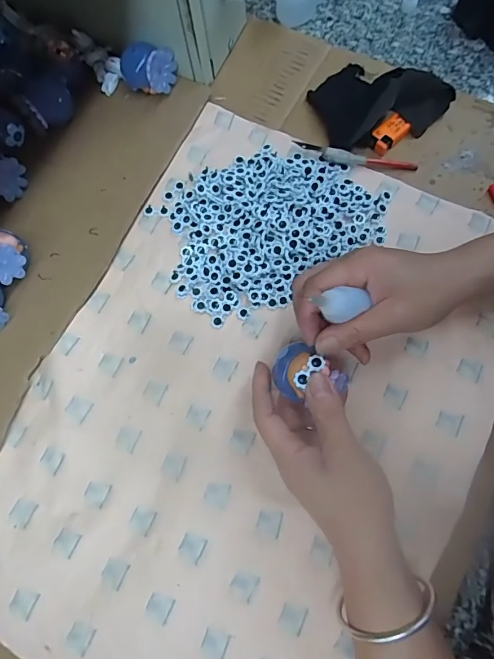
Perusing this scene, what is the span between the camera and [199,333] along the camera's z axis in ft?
1.196

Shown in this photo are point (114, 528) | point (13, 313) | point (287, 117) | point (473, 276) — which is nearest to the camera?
point (473, 276)

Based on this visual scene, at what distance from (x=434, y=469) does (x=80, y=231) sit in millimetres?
363

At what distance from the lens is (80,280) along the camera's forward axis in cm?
37.3

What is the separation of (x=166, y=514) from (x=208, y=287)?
188 mm

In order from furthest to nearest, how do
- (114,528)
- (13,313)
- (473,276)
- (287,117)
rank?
(287,117) > (13,313) > (114,528) > (473,276)

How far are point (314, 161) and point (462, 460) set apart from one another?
0.292 meters

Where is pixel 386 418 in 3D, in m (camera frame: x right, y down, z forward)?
(0.111, 0.071, 0.335)

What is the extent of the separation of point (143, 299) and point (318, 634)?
29.3 cm

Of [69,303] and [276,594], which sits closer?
[276,594]

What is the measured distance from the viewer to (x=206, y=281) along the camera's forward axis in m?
0.372

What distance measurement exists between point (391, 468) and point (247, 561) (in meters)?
0.129

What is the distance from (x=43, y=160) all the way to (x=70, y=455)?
28.2cm

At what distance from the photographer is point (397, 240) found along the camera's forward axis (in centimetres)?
38.1

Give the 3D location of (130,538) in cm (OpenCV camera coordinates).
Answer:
(-8.9, 16.0, 32.1)

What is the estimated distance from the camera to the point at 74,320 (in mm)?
369

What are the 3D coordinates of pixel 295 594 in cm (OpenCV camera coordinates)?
(3.5, 19.3, 30.5)

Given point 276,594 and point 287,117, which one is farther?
point 287,117

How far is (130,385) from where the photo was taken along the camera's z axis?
1.162ft

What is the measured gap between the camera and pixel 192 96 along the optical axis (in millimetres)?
426

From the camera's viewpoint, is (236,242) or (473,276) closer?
(473,276)

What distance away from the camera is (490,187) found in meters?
0.387

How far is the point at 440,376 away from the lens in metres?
0.344
